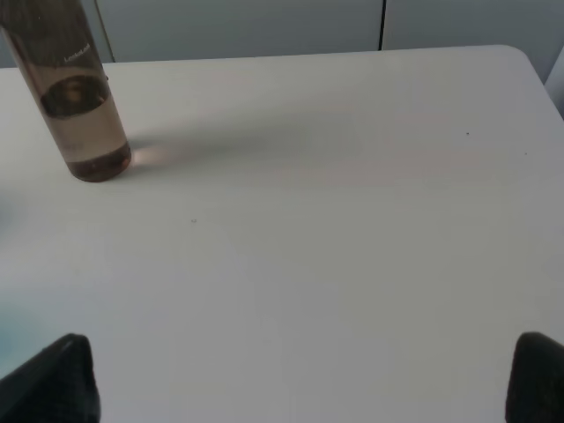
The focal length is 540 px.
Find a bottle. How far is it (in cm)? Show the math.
Location: (48, 34)
Edge pixels: (33, 96), (104, 72)
Span in the image = sqrt((104 - 33)**2 + (96 - 72)**2) = 75 px
Actual span ~ 6.2 cm
Distance = focal length * actual span / span in the image = 540 * 6.2 / 75 = 44.6 cm
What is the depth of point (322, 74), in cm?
64.2
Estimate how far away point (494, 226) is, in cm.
47.0
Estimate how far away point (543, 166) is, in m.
0.52
